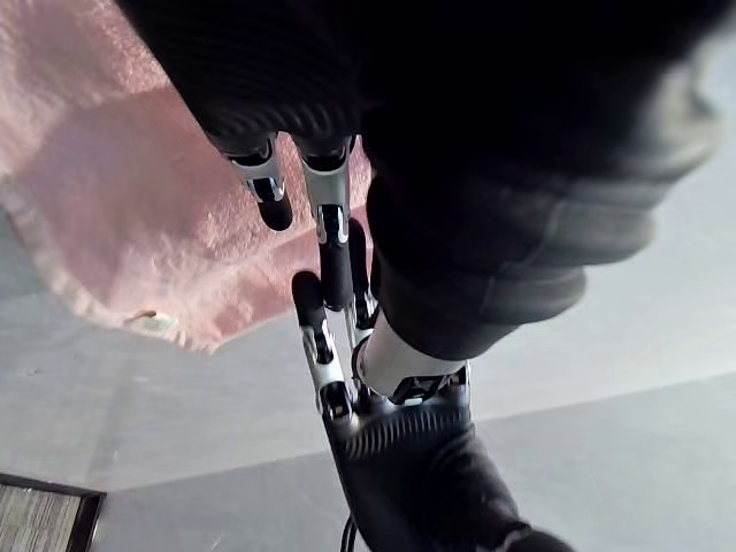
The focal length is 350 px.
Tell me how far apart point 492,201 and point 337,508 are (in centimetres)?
86.0

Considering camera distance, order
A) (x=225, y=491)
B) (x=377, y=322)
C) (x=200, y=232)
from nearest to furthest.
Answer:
(x=377, y=322), (x=200, y=232), (x=225, y=491)

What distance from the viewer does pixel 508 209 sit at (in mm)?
56

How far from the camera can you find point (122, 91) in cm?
15.6

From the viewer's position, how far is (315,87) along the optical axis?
0.231 feet

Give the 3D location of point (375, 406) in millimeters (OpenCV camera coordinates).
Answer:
(-1, 49, 143)

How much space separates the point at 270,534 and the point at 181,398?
0.526m

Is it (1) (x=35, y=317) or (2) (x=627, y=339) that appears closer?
(1) (x=35, y=317)

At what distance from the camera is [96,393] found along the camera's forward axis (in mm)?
383

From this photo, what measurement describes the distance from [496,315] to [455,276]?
15 millimetres

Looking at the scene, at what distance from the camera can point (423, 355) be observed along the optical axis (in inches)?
4.15

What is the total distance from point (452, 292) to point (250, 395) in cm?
41.4

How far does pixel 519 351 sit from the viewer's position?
1.345ft

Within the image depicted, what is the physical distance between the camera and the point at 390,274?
79 mm

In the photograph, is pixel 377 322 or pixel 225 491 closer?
pixel 377 322

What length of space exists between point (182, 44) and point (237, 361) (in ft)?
1.110

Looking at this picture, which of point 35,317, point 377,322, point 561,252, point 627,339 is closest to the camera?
point 561,252

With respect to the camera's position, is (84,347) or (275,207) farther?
(84,347)

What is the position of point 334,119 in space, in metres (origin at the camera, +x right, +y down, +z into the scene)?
(-0.010, -0.038, 0.078)

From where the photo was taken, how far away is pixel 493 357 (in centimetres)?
41.3

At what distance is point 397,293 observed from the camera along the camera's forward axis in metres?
0.085

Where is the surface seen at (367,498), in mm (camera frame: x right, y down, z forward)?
(-4, 83, 137)

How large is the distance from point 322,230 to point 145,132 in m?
0.107
